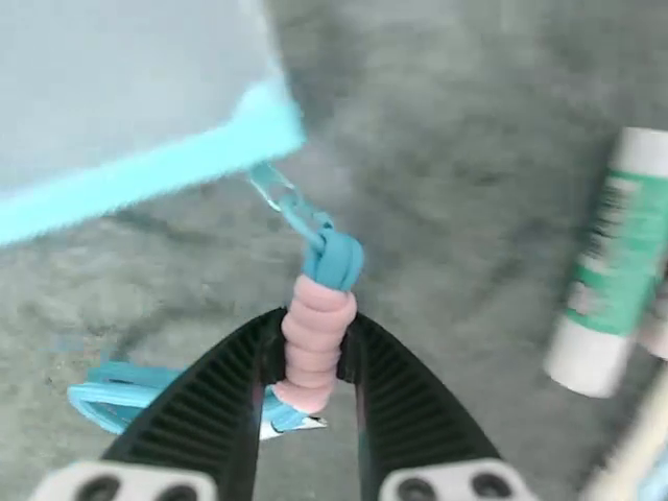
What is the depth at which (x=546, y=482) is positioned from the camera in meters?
0.18

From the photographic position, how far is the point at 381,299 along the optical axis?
16.1cm

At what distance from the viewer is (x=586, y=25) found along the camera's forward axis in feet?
0.44

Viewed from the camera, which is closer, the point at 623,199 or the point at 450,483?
the point at 450,483

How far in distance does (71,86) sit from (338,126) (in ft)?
0.26

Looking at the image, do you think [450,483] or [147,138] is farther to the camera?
[147,138]

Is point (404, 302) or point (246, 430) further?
point (404, 302)

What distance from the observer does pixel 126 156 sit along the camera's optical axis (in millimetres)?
146

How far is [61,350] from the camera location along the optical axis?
166mm

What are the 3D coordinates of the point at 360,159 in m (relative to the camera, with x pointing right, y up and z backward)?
(0.005, 0.029, -0.148)

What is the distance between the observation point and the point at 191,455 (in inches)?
3.19

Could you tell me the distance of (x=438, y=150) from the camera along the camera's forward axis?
0.482 feet

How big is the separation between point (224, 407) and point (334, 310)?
3.7cm

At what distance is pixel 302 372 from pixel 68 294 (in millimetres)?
92

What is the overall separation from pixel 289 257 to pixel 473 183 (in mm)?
64

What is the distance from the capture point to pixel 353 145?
146 millimetres

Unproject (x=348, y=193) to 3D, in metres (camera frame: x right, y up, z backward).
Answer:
(0.001, 0.018, -0.151)
